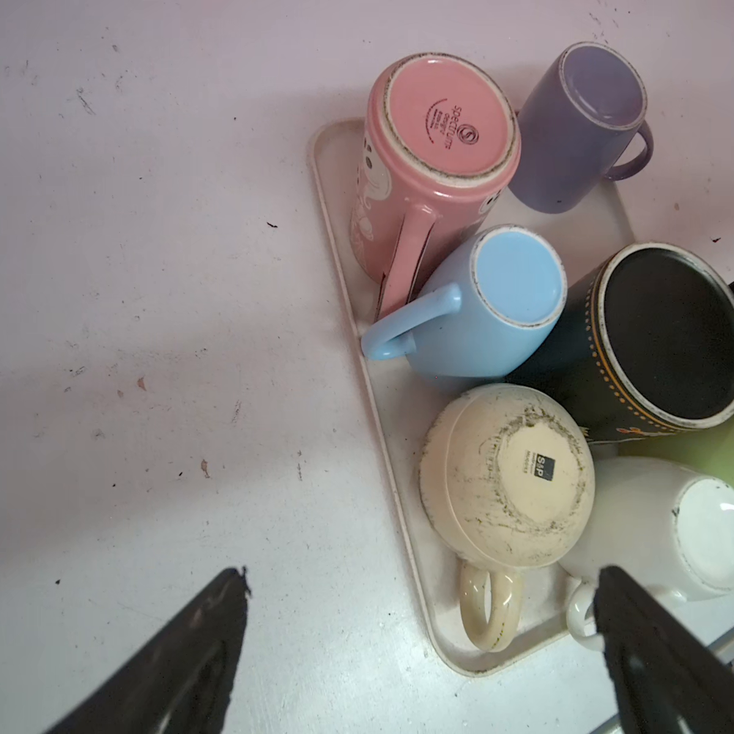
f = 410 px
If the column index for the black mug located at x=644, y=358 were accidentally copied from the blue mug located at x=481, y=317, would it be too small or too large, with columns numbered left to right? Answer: too small
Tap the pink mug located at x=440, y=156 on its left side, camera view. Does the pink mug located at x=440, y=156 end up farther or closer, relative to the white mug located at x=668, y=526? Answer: closer
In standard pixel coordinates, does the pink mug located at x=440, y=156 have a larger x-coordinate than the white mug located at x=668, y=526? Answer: no
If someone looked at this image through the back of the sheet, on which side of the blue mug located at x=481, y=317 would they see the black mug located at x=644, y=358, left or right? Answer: left
